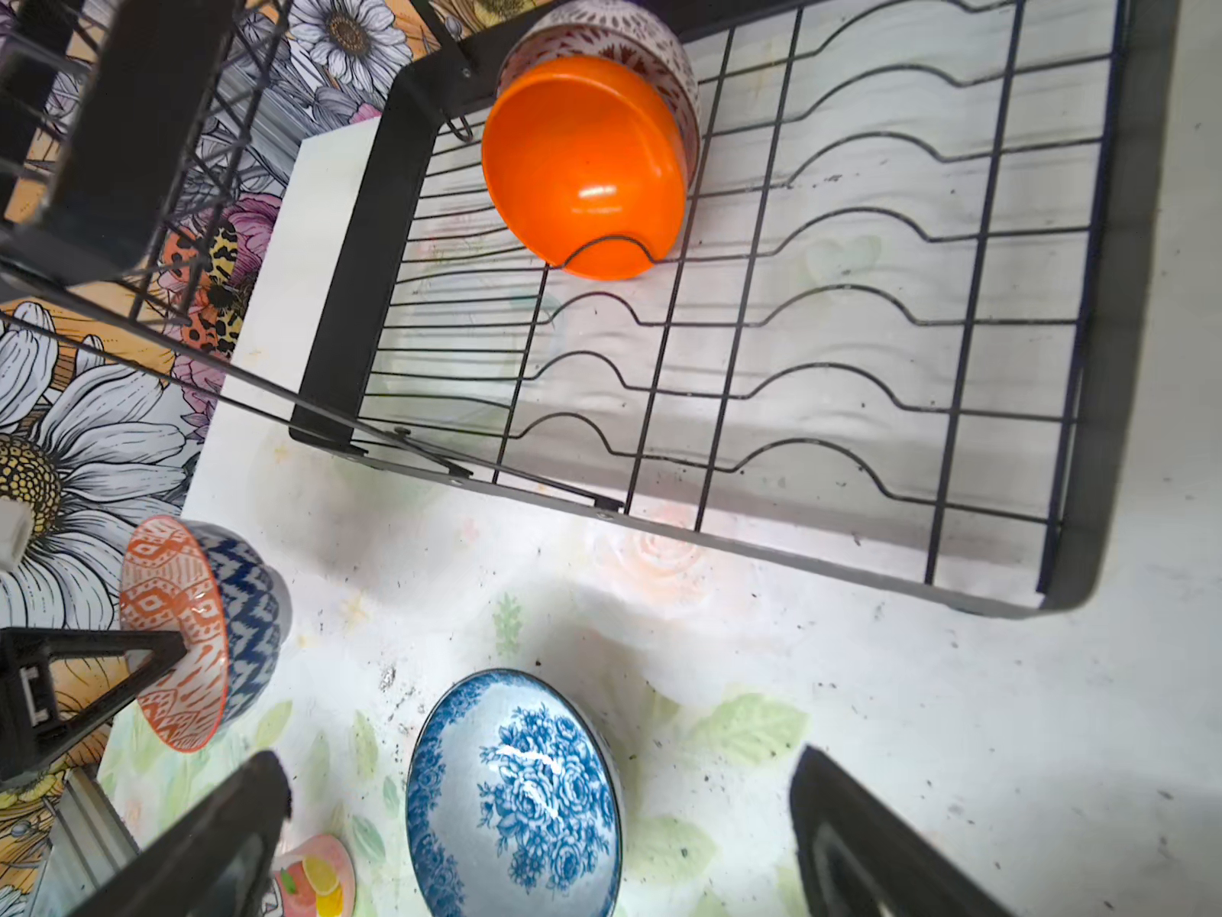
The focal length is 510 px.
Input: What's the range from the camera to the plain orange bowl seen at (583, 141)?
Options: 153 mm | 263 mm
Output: 263 mm
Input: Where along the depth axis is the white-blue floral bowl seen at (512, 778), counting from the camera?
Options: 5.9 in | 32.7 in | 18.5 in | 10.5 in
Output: 10.5 in
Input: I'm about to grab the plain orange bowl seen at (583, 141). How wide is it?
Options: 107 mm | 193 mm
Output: 107 mm
